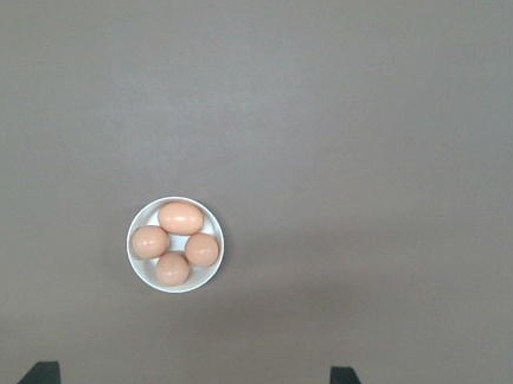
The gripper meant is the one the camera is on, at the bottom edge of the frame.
how far is the orange-brown egg seen at (151,242) in front of gripper along the direction its pointing 39.6 cm
How far forward is the white bowl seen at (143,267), measured from the fingertips along where the gripper points? 40.8 cm
How far left/right must the TCP travel to sit in line with the orange-brown egg seen at (151,242)? left 8.1 cm
